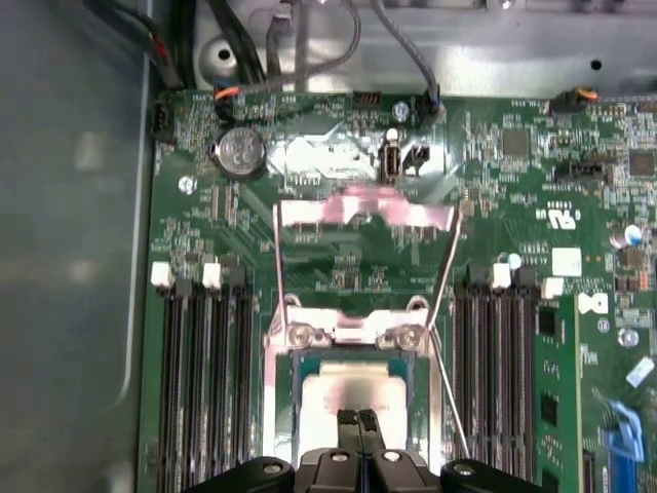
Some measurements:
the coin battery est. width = 1in
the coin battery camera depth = 7in
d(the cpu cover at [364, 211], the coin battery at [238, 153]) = 2in
